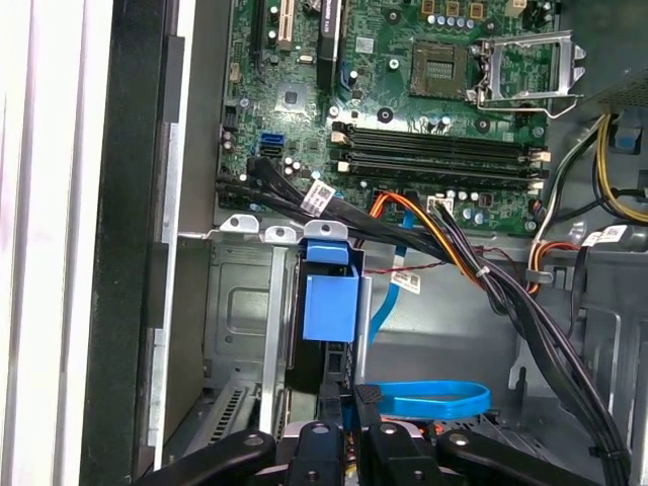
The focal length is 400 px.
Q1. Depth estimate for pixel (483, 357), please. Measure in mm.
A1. It's about 328 mm away.

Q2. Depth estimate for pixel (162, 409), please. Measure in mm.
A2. It's about 151 mm away.

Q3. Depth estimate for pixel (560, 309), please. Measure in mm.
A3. It's about 258 mm away.

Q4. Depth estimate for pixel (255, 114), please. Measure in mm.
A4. It's about 300 mm away.

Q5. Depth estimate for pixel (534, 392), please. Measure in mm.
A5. It's about 269 mm away.

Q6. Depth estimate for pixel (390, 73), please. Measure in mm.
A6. It's about 304 mm away.

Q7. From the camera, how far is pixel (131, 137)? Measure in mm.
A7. Maybe 142 mm.

